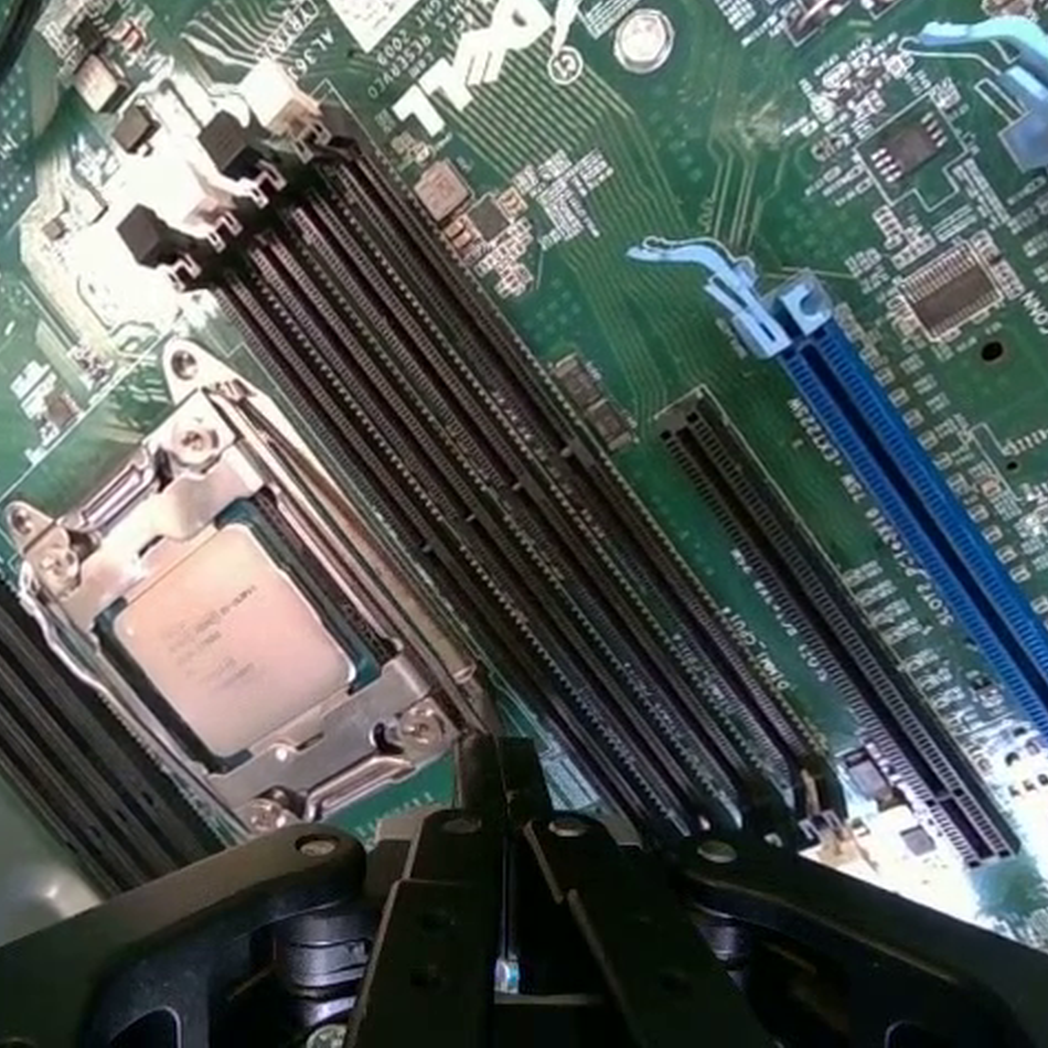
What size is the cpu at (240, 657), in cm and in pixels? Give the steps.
Actual size ~ 3.9 cm
Endpoints: (170, 568), (291, 720)
Size in the image = sqrt((291 - 170)**2 + (720 - 568)**2) = 194 px
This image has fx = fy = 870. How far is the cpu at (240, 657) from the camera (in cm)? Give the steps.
Depth = focal length * actual size / size in the image = 870 * 3.9 / 194 = 17.5 cm
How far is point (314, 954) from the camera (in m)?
0.101
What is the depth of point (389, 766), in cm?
17.5
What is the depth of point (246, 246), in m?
0.147
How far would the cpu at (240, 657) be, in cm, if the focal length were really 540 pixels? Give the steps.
Depth = focal length * actual size / size in the image = 540 * 3.9 / 194 = 10.9 cm
